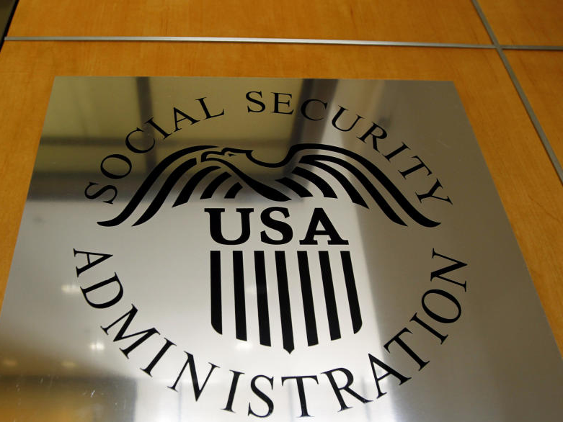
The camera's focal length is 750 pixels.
From where the picture was taken, the metal sign plaque is about 87.2cm away.
Pixel (x=440, y=365) is at a depth of 82.5cm.
Straight-line distance, pixel (x=318, y=12) to the metal sign plaque at (x=267, y=267): 46.7cm.
From the look of it, pixel (x=318, y=12) is 114.6cm from the camera.
